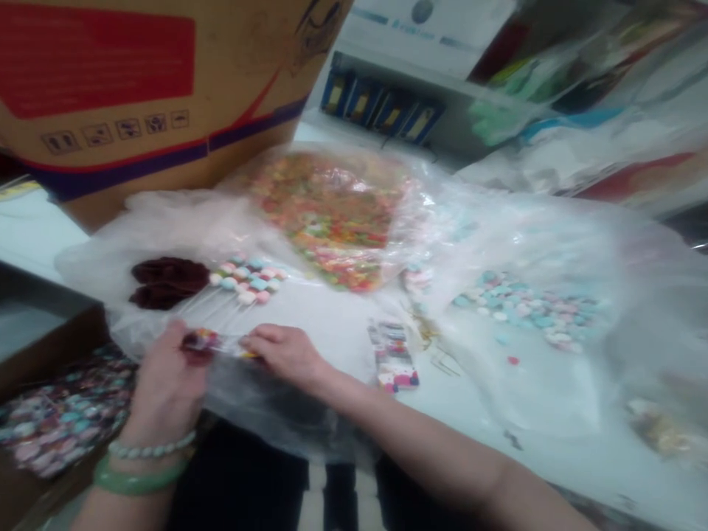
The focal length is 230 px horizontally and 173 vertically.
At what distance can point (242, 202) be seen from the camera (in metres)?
0.437

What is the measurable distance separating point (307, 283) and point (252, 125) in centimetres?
46.9

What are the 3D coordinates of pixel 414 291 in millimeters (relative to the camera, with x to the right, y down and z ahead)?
(127, 76, 553)

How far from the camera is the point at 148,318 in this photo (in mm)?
291

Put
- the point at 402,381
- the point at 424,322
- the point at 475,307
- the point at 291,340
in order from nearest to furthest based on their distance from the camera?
the point at 291,340
the point at 402,381
the point at 424,322
the point at 475,307

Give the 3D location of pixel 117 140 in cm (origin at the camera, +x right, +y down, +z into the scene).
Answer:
(-29.9, -21.3, 24.7)

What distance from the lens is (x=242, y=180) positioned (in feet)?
1.642

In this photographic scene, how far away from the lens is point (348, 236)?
0.592 meters

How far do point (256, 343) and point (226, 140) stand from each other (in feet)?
1.686

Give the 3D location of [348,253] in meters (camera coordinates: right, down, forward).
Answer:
(-0.016, -0.034, 0.521)

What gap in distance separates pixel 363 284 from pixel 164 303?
0.358 meters

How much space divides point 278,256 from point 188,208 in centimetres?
20.4

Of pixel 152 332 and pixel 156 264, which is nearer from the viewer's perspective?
pixel 152 332

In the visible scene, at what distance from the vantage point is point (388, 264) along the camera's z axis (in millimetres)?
499

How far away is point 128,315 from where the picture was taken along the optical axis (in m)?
0.292

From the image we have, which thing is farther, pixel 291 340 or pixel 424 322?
pixel 424 322

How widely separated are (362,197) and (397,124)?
81.7 centimetres

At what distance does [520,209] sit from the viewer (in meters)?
0.653

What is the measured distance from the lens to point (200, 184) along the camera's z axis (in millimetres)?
458

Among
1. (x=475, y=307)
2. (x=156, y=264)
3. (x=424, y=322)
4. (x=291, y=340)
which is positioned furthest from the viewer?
(x=475, y=307)

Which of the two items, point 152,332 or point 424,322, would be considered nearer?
point 152,332

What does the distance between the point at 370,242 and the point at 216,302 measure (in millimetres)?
393

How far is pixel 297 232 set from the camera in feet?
1.709
